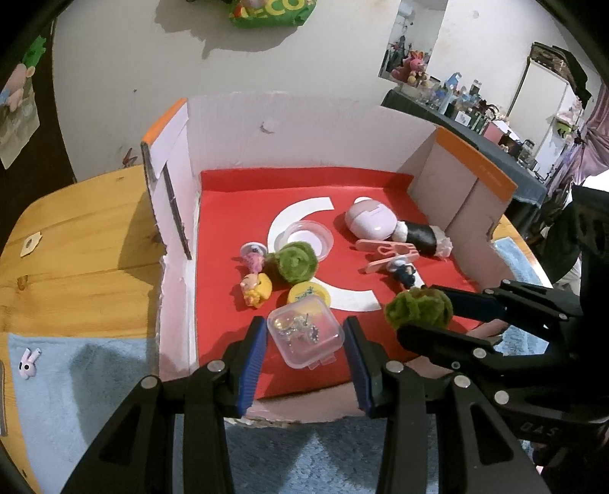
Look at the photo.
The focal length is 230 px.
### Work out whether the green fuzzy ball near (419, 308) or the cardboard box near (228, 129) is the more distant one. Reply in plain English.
In this photo, of the green fuzzy ball near (419, 308) and the cardboard box near (228, 129), the more distant one is the cardboard box.

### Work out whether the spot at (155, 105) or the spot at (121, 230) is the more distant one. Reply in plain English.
In this photo, of the spot at (155, 105) and the spot at (121, 230), the more distant one is the spot at (155, 105).

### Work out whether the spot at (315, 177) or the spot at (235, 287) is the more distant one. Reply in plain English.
In this photo, of the spot at (315, 177) and the spot at (235, 287), the more distant one is the spot at (315, 177).

